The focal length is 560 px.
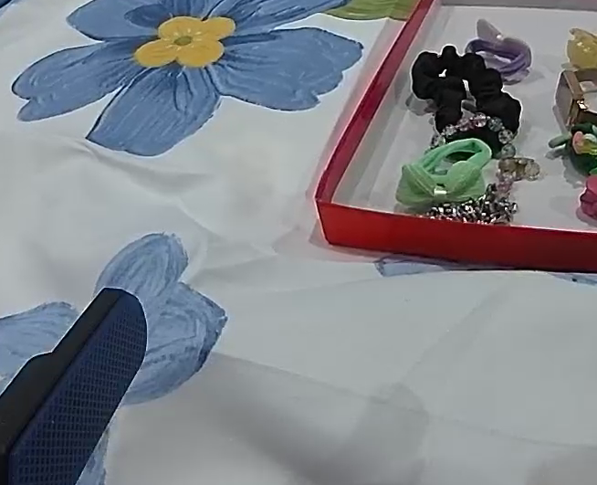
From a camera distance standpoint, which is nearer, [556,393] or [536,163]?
[556,393]

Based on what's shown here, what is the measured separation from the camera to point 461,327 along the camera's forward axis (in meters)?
0.184

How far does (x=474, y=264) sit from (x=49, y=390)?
20.0 cm

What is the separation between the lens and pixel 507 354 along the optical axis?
0.175 meters

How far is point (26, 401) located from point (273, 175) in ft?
0.777

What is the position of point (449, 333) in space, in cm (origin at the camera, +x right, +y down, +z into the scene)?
(4.9, 3.2, 18.3)

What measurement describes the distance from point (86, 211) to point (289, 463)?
0.193 metres

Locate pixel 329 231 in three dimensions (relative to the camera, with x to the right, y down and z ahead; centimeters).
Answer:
(1.5, -0.5, 27.0)

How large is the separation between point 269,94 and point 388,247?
15.1 cm

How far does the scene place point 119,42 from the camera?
1.413 ft

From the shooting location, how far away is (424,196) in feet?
0.883

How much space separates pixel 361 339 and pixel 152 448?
7.9 centimetres

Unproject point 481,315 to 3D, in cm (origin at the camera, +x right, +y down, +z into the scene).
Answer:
(6.2, 2.7, 18.8)

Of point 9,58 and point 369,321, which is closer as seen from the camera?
point 369,321

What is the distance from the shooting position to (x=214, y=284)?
206 mm

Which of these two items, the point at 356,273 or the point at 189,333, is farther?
the point at 356,273

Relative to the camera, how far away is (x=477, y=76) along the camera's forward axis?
0.320 metres

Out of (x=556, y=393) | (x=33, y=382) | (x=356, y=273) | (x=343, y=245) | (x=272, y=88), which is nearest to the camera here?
(x=33, y=382)

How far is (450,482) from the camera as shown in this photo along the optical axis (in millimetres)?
153

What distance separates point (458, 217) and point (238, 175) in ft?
0.400

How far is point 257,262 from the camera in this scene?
0.227m

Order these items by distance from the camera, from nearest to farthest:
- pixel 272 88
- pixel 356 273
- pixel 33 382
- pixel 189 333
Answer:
pixel 33 382 → pixel 189 333 → pixel 356 273 → pixel 272 88

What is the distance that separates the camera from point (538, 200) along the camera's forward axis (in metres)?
0.266
